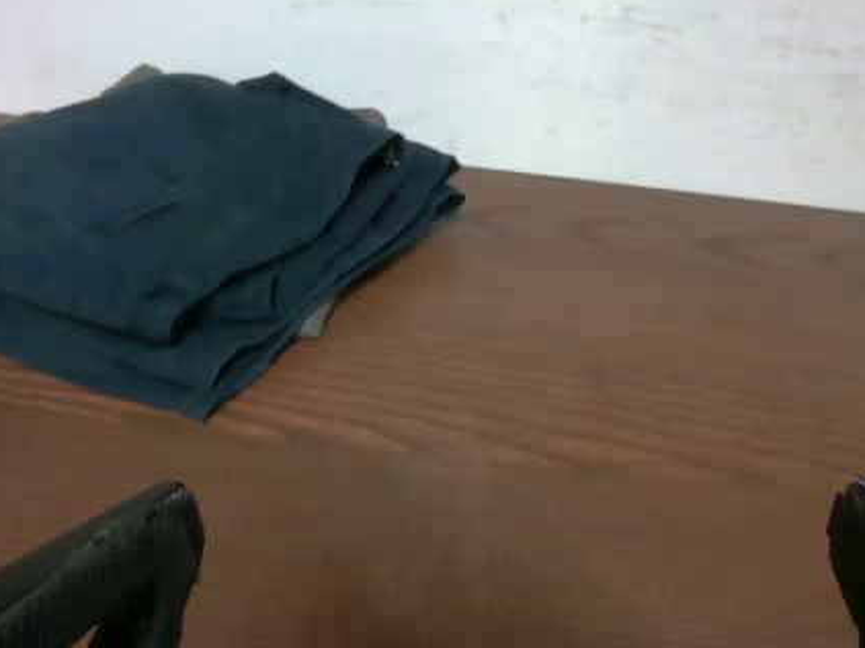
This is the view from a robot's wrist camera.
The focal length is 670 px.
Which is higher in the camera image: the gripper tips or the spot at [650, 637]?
The gripper tips

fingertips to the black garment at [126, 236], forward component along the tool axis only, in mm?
About 267 millimeters

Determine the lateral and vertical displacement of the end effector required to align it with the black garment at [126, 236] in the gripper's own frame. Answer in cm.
Left by 22 centimeters, down by 7 centimeters

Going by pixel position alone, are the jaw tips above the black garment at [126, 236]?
No

